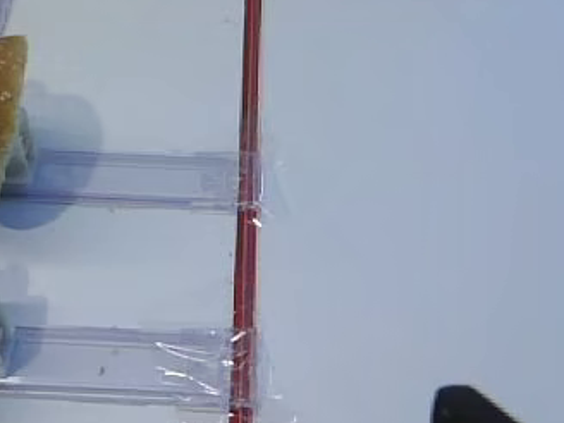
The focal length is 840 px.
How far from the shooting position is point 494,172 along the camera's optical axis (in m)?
0.481

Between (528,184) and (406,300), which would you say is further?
(528,184)

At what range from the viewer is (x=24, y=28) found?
52.8cm

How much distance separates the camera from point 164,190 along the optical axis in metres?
0.455

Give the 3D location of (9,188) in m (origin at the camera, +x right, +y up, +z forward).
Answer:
(-0.149, 0.013, 0.447)

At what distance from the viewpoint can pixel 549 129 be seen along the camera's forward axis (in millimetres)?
505

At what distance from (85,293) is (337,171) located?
0.156 metres

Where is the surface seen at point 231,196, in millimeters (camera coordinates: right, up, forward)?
(-28, 8, 455)

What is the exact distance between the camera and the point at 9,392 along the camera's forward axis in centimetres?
37.4

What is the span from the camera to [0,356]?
0.364 metres

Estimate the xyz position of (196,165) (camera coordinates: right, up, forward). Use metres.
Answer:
(-0.048, 0.026, 0.467)

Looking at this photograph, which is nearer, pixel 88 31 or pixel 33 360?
pixel 33 360

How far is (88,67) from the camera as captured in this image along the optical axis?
510 millimetres

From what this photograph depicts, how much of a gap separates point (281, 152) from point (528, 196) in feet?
0.445

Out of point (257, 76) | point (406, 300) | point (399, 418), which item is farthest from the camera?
point (257, 76)

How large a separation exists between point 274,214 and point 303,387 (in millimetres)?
102

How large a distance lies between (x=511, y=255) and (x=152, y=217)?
187 millimetres

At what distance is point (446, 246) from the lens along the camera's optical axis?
44.6cm

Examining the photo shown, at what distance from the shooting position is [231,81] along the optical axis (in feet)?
1.678

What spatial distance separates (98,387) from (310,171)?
17.1 centimetres

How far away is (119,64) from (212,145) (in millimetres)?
89

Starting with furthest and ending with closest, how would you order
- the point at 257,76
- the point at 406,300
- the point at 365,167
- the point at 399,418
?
the point at 257,76
the point at 365,167
the point at 406,300
the point at 399,418
